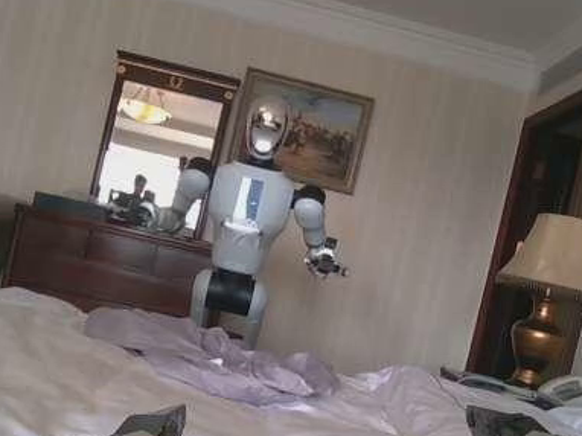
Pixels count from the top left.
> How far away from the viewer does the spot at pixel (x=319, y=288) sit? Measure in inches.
The camera is 146.2 inches from the spot at pixel (x=319, y=288).
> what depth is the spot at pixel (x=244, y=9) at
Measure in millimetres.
About 3777 millimetres from the camera.
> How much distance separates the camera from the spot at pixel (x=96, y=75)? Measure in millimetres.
3701 millimetres.
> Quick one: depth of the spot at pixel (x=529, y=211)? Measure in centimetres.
Roughly 364.0 centimetres from the viewpoint.
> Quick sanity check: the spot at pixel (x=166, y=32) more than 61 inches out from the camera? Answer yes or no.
yes
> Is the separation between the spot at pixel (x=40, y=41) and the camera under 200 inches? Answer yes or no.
yes
